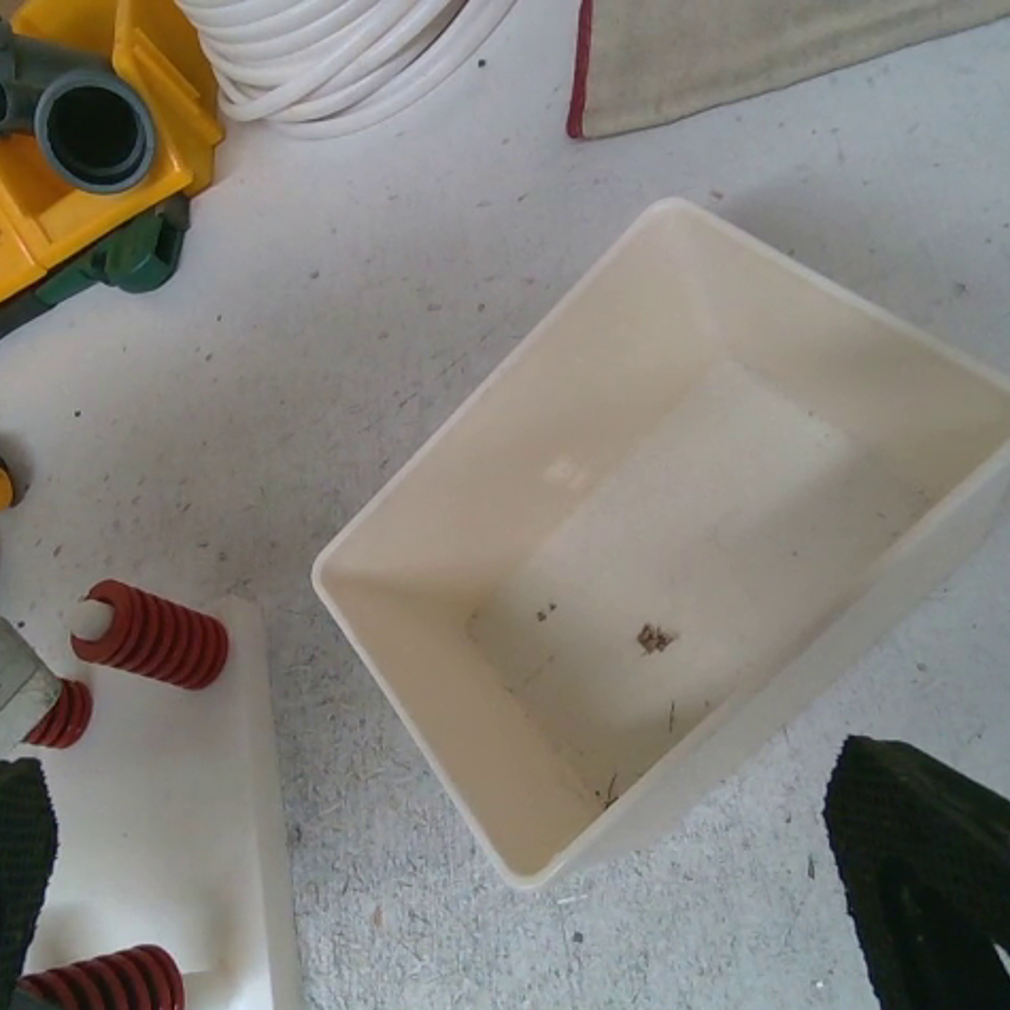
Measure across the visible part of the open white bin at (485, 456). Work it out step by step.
Physical span ≈ 14.4 cm
Edge pixels: (436, 773), (877, 307)
Span in the image = √((877 - 436)² + (773 - 307)²) = 642 px
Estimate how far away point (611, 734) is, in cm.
24.4
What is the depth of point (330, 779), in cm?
29.3
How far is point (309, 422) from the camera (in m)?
0.364
